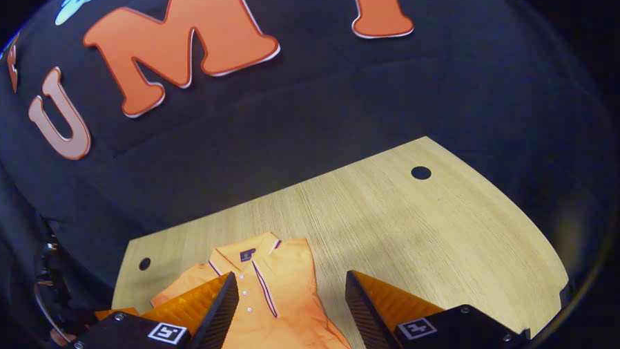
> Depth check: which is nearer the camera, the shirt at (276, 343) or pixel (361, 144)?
the shirt at (276, 343)
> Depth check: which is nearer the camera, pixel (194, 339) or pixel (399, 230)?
pixel (194, 339)
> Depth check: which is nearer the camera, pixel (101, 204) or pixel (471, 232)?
pixel (471, 232)
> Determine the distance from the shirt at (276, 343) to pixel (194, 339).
314 mm
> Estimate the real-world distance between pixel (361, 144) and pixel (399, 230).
270 mm
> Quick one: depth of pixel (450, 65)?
451 mm
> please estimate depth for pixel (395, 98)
493 mm
